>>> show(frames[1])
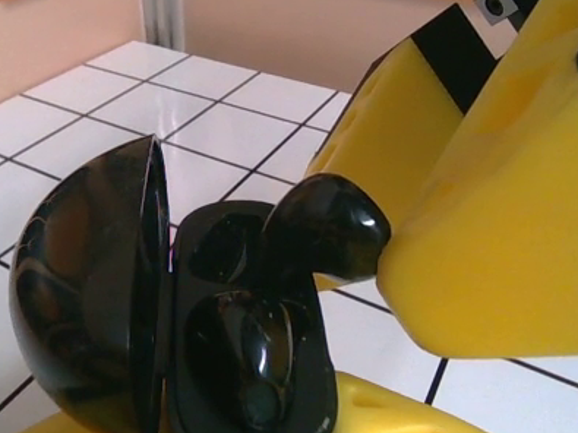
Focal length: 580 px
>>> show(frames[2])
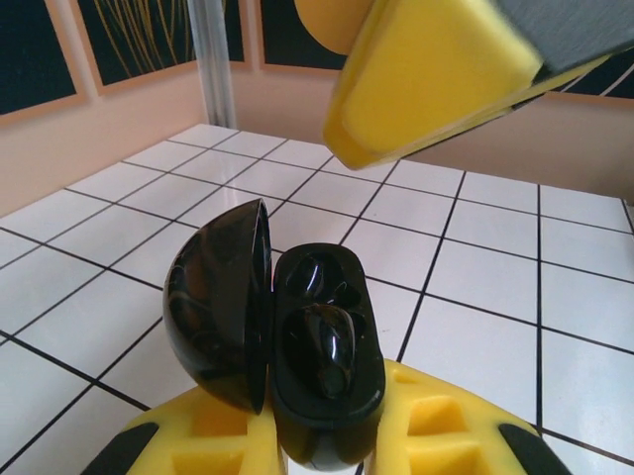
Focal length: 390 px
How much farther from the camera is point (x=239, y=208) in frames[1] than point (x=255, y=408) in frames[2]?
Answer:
29 millimetres
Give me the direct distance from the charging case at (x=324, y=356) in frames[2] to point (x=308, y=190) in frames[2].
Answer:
479 millimetres
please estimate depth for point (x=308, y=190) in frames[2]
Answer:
533 millimetres
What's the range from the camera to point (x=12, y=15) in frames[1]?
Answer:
570 millimetres
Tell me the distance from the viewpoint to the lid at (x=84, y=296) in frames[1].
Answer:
59 millimetres
